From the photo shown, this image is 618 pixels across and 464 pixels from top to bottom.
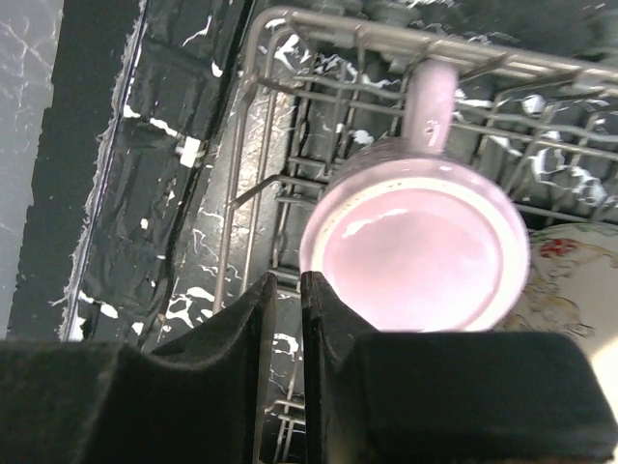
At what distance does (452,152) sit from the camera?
25.0 centimetres

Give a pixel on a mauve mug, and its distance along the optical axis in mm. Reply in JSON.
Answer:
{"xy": [415, 251], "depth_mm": 167}

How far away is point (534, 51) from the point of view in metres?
0.227

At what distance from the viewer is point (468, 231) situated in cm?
16.0

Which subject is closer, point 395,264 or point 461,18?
point 395,264

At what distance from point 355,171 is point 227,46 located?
15.3cm

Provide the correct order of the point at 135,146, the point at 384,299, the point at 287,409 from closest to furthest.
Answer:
the point at 384,299, the point at 135,146, the point at 287,409

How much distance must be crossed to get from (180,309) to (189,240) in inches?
2.44

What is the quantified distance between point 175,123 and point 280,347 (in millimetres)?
191

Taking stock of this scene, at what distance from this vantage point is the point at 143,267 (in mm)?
308

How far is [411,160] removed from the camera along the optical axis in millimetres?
154

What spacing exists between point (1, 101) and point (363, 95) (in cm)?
26.8

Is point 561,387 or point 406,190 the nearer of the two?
point 561,387

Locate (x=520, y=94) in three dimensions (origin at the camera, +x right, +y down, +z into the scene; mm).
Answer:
(132, -88, 235)

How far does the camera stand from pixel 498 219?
0.156 m

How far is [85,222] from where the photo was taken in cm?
29.9

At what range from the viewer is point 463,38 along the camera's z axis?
230mm

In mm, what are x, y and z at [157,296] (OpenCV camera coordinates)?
(-126, 50, 314)
